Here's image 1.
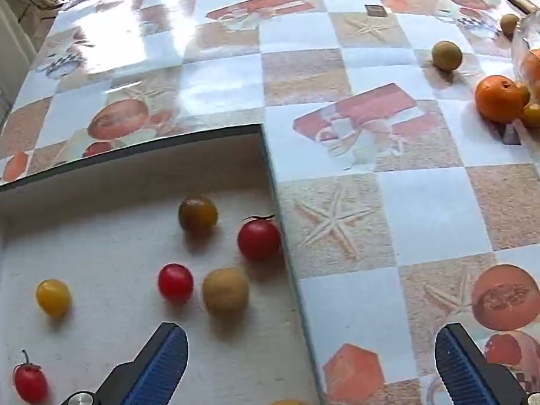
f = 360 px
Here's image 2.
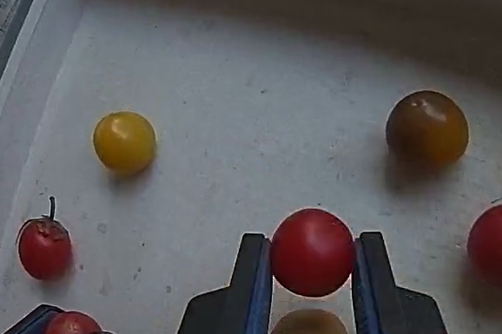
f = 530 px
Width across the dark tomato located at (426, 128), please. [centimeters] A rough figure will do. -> approx. 2 cm
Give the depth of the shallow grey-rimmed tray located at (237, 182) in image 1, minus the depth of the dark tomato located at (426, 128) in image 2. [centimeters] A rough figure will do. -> 8 cm
